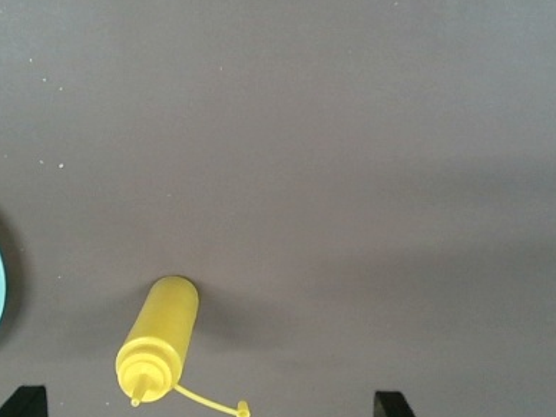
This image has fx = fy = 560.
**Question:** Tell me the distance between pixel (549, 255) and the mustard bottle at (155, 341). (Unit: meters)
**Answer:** Around 0.377 m.

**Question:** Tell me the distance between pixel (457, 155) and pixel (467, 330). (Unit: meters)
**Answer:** Around 0.173 m.

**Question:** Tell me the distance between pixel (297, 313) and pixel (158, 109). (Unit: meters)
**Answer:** Around 0.231 m.

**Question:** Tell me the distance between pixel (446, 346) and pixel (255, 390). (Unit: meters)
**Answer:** Around 0.193 m.

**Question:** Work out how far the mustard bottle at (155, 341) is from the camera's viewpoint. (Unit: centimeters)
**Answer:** Around 39.3 cm.

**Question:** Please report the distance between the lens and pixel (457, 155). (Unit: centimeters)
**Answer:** Around 50.9 cm.

